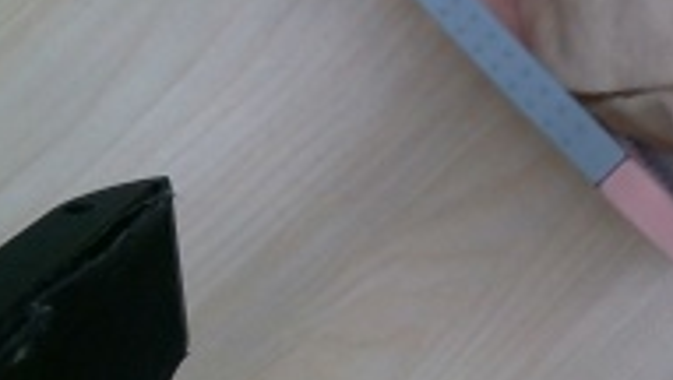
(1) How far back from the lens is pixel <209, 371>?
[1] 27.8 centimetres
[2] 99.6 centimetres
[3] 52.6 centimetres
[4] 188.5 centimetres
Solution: [1]
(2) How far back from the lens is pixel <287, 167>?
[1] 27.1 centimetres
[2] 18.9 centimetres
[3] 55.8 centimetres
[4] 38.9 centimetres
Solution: [1]
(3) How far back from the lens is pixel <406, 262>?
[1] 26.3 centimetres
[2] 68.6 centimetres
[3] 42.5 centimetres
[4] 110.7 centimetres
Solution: [1]
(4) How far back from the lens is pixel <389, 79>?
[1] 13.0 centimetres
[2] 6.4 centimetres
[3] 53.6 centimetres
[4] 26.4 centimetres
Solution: [4]
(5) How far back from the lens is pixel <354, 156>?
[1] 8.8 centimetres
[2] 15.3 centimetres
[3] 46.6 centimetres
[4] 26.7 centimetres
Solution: [4]
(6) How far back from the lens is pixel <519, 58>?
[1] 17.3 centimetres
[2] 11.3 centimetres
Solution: [1]
